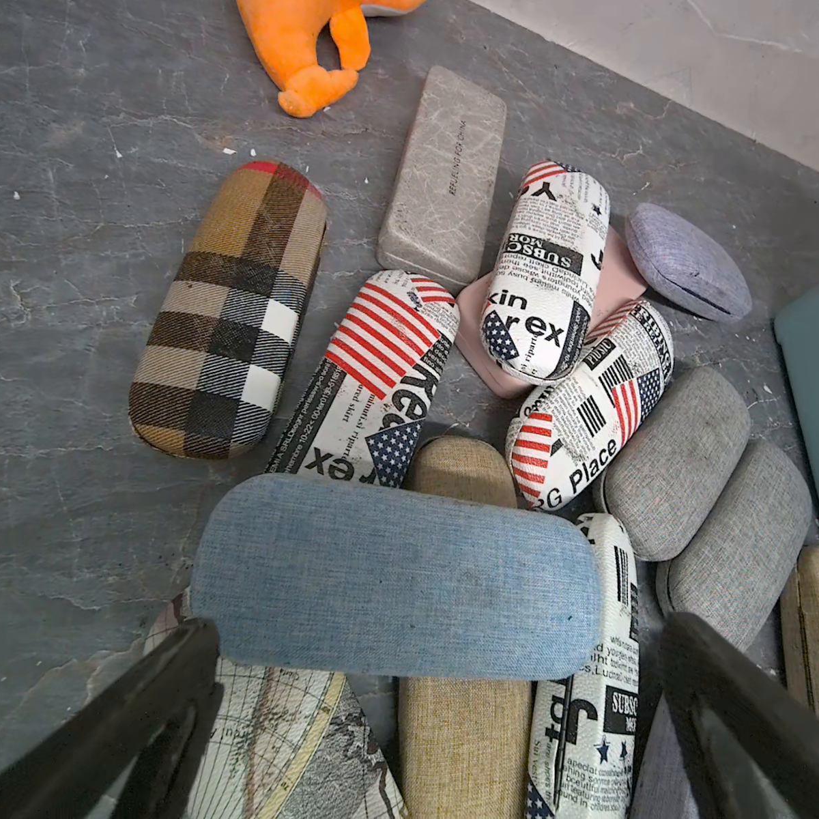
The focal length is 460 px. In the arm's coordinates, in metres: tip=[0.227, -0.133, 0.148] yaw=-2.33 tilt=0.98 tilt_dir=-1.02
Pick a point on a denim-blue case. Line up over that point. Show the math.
Denim-blue case: at (399, 575)
Going straight down, the gripper lands at: (367, 644)
Offset right in the image ≈ 0.009 m
Offset up in the image ≈ 0.021 m
Image right, in the arm's axes = (cos(yaw), sin(yaw)) = (cos(-2.33), sin(-2.33)) = (-0.688, -0.725)
Image up, in the arm's axes = (-sin(yaw), cos(yaw)) = (0.725, -0.688)
Move = offset right × image right + offset up × image up = 0.009 × (-0.688, -0.725) + 0.021 × (0.725, -0.688) = (0.009, -0.021) m
New position = tip + move = (0.227, -0.133) + (0.009, -0.021) = (0.236, -0.154) m
Length of the move = √(0.009² + (-0.021)²) = 0.023 m
Lined up already (within 0.02 m)? 0.023 ≥ 0.02, so no
